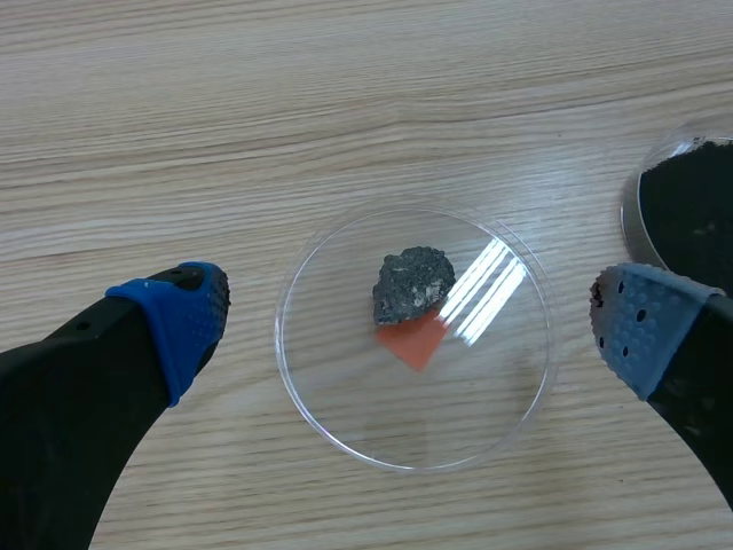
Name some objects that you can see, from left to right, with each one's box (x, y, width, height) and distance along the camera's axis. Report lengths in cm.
- clear petri dish: [275, 198, 282, 275], 15.3 cm
- dark gray rock: [372, 246, 84, 79], 15.5 cm
- orange paper piece: [377, 311, 71, 61], 15.7 cm
- clear petri dish: [621, 113, 112, 177], 16.3 cm
- dish of black powder: [639, 142, 94, 154], 17.1 cm

